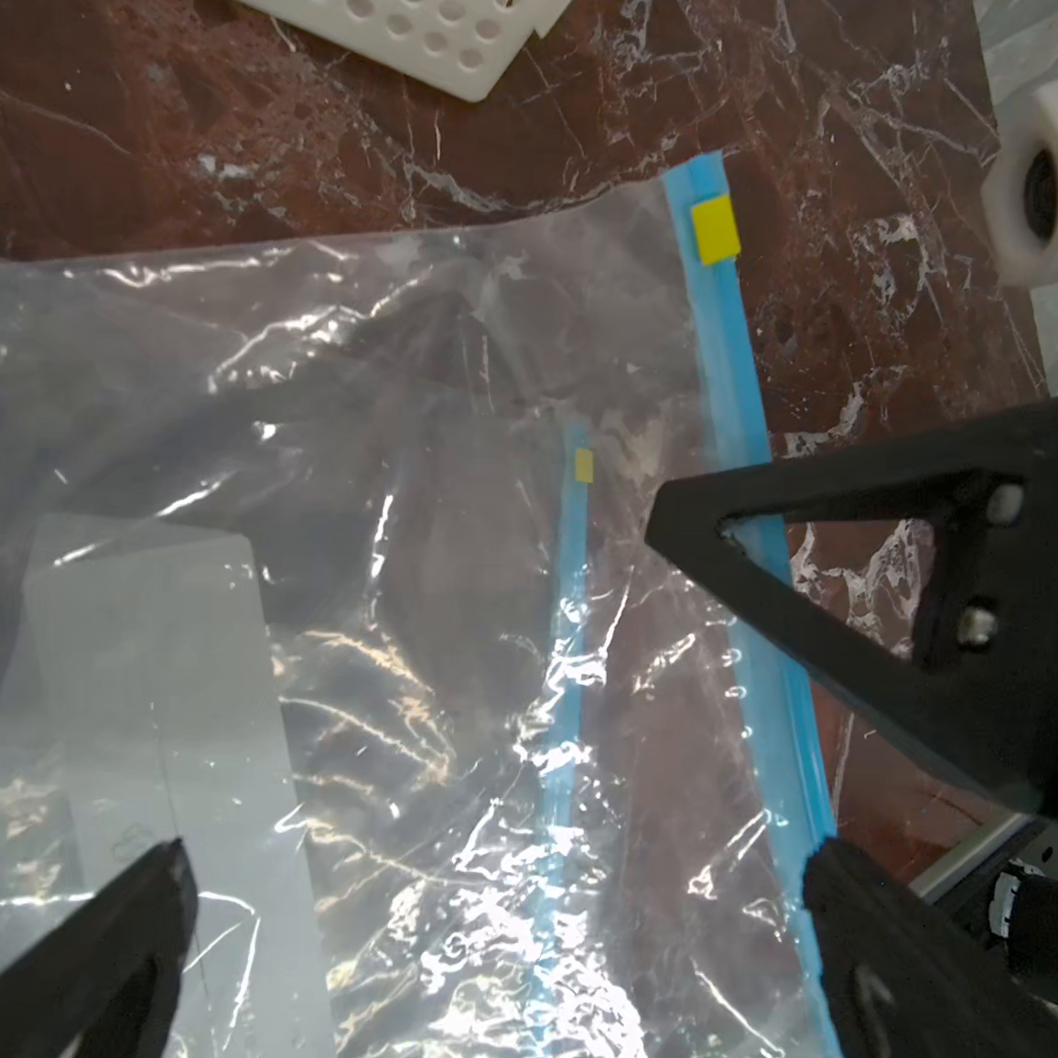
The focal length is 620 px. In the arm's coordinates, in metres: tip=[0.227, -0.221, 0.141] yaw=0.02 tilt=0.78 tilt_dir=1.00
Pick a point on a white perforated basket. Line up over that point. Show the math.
White perforated basket: at (446, 29)
Going straight down, the gripper lands at: (314, 739)
Offset right in the picture ~ 0.037 m
Offset up in the picture ~ 0.259 m
Picture right, in the arm's axes = (cos(yaw), sin(yaw)) = (cos(0.02), sin(0.02)) = (1.000, 0.020)
Picture up, in the arm's axes = (-sin(yaw), cos(yaw)) = (-0.020, 1.000)
Move = offset right * picture right + offset up * picture up = 0.037 * (1.000, 0.020) + 0.259 * (-0.020, 1.000) = (0.032, 0.260) m
New position = tip + move = (0.227, -0.221) + (0.032, 0.260) = (0.259, 0.039) m
Distance to move = sqrt(0.032**2 + 0.260**2) = 0.262 m
Already lined up (within 0.02 m)? 0.262 >= 0.02, so no
